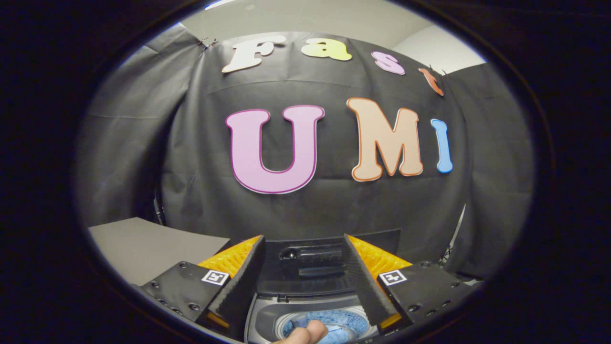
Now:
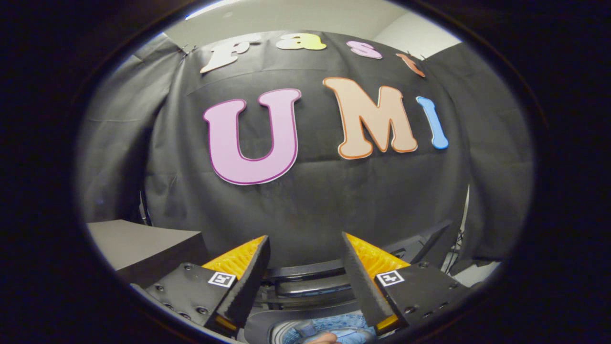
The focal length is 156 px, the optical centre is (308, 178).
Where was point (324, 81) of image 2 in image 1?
[348, 101]
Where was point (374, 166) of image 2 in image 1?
[381, 186]
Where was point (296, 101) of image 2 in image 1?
[319, 120]
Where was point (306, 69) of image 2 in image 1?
[330, 83]
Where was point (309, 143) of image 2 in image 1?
[326, 161]
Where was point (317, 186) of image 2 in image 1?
[328, 200]
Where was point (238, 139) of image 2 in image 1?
[260, 151]
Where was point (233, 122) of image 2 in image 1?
[256, 133]
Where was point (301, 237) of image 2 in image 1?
[308, 242]
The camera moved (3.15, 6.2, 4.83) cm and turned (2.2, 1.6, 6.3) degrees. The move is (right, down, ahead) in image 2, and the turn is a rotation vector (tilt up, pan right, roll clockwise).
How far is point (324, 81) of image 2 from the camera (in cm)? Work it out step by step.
Match in image 1: (348, 101)
Lens distortion: too large to triangulate
Estimated depth ≈ 38.4 cm
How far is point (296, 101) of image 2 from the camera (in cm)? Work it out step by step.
Match in image 1: (319, 120)
Lens distortion: too large to triangulate
Estimated depth ≈ 38.4 cm
